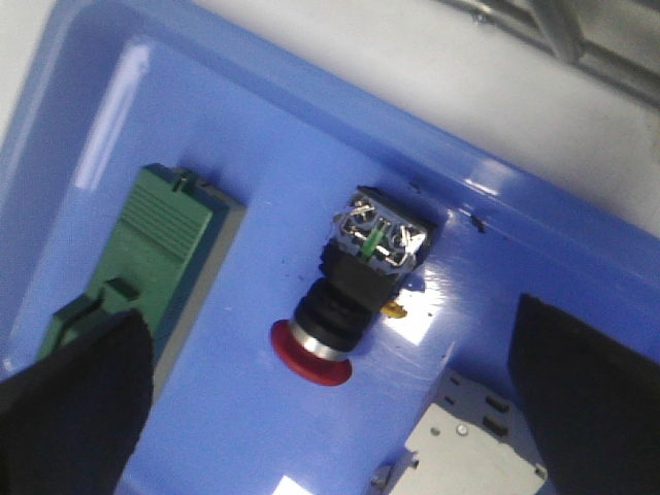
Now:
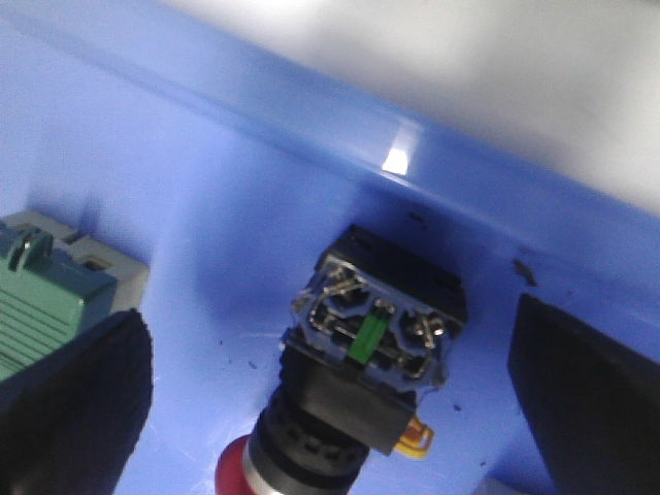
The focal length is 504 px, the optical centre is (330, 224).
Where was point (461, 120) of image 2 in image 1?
[447, 129]
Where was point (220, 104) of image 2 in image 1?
[306, 103]
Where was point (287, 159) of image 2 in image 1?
[340, 145]
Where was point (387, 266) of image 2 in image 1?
[389, 203]
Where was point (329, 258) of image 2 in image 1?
[356, 191]
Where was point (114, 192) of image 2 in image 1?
[233, 160]
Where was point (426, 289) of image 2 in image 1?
[410, 216]
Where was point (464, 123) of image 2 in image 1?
[449, 131]
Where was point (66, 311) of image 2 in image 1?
[200, 218]
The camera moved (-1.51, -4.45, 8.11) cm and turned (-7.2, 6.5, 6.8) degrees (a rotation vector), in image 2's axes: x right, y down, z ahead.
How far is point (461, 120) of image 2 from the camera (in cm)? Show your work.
Same point in image 1: (447, 129)
Lens distortion: small
With the camera's turn undone = (447, 129) rotated by (7.2, -6.5, -6.8) degrees = (375, 54)
Shift in x = 375 - 461 = -86 px
Pixels from centre = 375 - 330 = 45 px
Depth = (focal length · move right - pixels from centre · move ahead) / shift = (504 · (-1.51) - 45 · 8.11) / (-86) = (-761.04 - 364.95) / (-86) = -1125.99 / (-86) = 13.1 cm
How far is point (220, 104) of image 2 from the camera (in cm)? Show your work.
Same point in image 1: (306, 103)
Lens distortion: small
With the camera's turn undone = (306, 103) rotated by (7.2, -6.5, -6.8) degrees = (227, 39)
Shift in y = 39 - 104 = -65 px
Pixels from centre = 39 - 224 = -185 px
Depth = (focal length · move down - pixels from centre · move ahead) / shift = (504 · (-4.45) - (-185) · 8.11) / (-65) = (-2242.8 - (-1500.35)) / (-65) = -742.45 / (-65) = 11.4 cm
